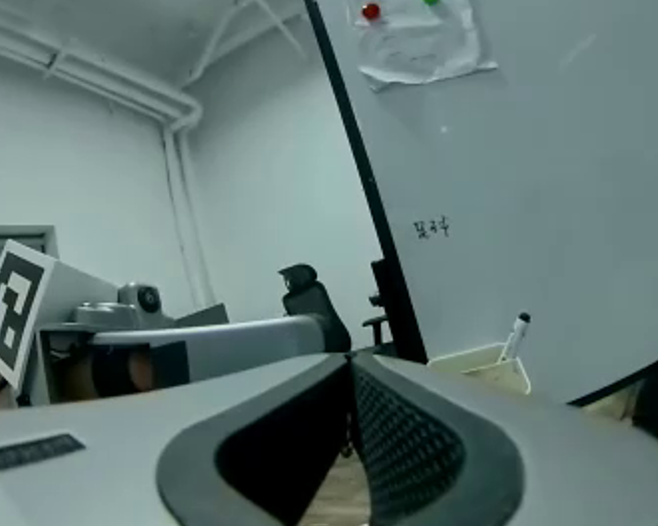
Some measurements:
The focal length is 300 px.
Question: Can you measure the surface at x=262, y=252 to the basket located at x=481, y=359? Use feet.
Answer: Close to 7.7 ft.

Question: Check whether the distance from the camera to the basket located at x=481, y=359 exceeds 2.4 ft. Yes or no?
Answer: no

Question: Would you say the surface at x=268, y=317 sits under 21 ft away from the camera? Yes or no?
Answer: yes

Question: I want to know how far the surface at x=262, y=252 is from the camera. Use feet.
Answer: I'd say 8.6 ft.

